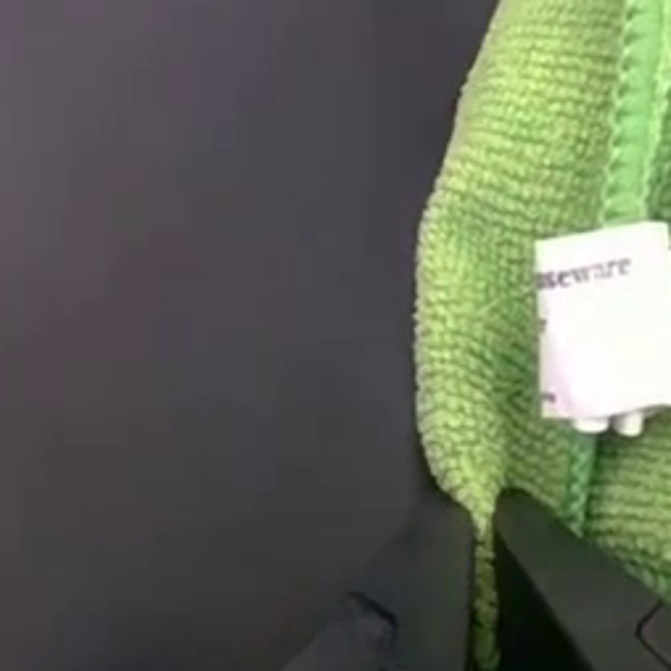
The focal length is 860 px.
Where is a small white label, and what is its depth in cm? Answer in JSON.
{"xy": [614, 331], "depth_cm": 10.2}
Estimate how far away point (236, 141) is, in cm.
13.6
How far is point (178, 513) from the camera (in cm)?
11.7
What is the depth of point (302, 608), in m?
0.112
